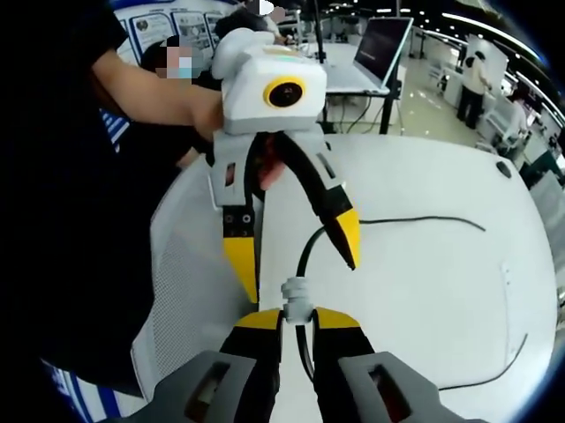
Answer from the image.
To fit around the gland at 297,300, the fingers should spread 1.6 cm.
